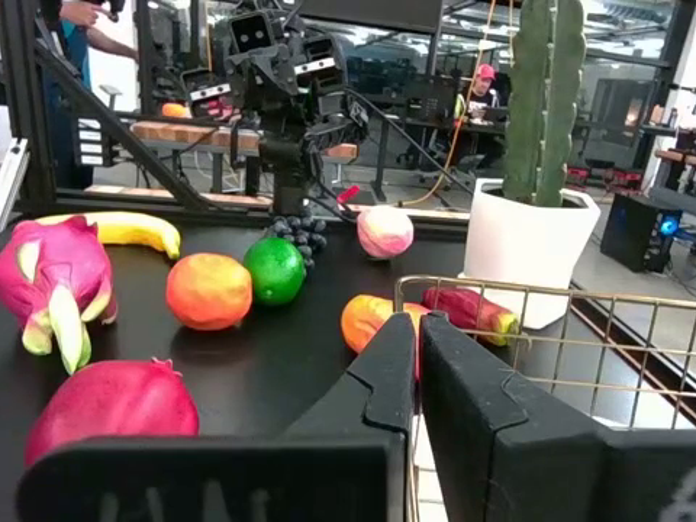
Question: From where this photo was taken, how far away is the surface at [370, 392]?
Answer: ~6.9cm

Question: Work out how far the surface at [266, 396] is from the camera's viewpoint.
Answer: ~36.8cm

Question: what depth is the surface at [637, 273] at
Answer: ~328.8cm

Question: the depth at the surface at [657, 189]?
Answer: ~342.7cm

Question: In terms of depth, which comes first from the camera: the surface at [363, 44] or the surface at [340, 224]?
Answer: the surface at [340, 224]

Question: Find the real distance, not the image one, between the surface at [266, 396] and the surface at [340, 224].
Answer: ~43.4cm

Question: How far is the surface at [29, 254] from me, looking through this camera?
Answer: ~37.6cm

